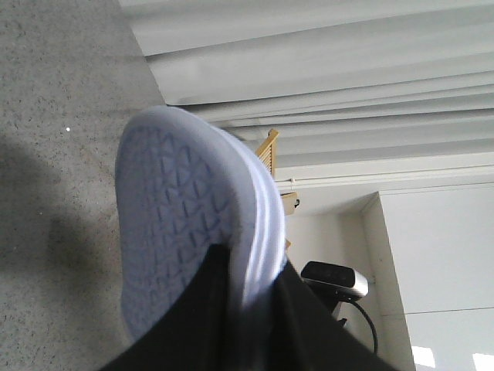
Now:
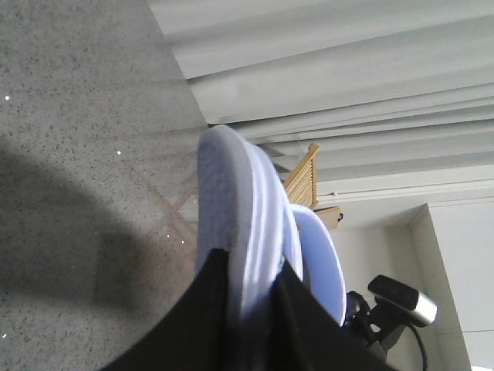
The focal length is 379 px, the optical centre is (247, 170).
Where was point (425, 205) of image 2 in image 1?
[376, 192]
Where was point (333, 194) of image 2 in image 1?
[290, 180]
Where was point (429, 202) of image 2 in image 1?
[380, 190]
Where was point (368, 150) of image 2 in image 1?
[326, 138]
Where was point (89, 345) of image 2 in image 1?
[31, 329]
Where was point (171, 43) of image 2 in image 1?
[129, 17]
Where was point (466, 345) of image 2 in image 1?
[408, 326]
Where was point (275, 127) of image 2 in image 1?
[236, 112]
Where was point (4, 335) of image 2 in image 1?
out of view
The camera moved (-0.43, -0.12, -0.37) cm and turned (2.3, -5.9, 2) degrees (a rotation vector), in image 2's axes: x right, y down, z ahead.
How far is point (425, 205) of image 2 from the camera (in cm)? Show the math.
Same point in image 1: (376, 192)
Lens distortion: small
Corrected for the turn = (376, 192) rotated by (-2.3, 5.9, -2) degrees = (423, 203)
Disparity in x = 423 - 425 = -2 px, too small to triangulate
Estimated depth: about 152.6 cm
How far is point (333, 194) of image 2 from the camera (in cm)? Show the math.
Same point in image 1: (290, 180)
Lens distortion: small
Corrected for the turn = (290, 180) rotated by (-2.3, 5.9, -2) degrees = (331, 193)
Disparity in x = 331 - 333 = -2 px, too small to triangulate
Estimated depth: about 143.1 cm
